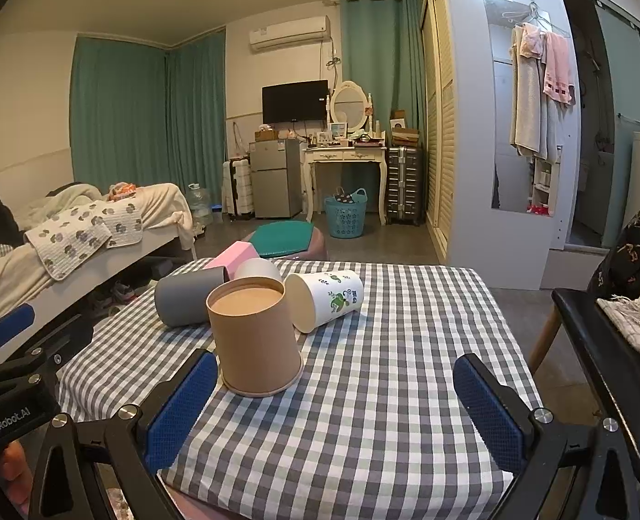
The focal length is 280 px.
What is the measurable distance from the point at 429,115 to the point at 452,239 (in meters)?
1.501

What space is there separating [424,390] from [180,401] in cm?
22.4

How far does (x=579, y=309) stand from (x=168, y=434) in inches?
25.77

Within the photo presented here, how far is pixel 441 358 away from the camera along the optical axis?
0.881ft

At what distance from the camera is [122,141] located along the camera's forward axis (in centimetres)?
247.9

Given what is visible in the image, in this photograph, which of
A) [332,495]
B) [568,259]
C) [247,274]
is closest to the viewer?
[332,495]

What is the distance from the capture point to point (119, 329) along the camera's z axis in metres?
0.345

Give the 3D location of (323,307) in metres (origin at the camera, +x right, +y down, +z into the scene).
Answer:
(0.003, 0.052, 0.310)

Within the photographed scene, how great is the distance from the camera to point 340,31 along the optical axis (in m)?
2.284

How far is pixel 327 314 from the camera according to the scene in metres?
0.318

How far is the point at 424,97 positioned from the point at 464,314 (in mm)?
2718

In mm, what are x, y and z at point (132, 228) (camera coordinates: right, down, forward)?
(-1022, -182, 1298)

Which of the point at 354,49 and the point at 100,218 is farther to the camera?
the point at 354,49

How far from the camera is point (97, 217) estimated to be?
1.069 m

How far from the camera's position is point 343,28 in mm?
2226

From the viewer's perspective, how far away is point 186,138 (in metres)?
3.250

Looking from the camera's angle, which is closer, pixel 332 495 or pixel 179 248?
pixel 332 495

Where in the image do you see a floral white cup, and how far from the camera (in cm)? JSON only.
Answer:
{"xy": [328, 300], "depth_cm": 31.4}
